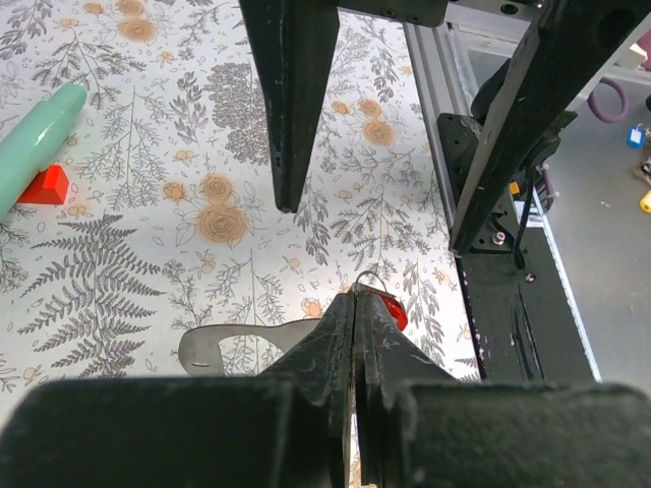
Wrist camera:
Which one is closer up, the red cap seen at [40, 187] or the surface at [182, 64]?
red cap seen at [40, 187]

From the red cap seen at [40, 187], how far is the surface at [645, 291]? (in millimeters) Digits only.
627

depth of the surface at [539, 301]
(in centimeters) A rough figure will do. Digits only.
44

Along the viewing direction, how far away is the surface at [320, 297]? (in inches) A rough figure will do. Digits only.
16

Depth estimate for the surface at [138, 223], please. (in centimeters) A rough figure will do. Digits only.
41

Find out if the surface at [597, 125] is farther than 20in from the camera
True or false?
True

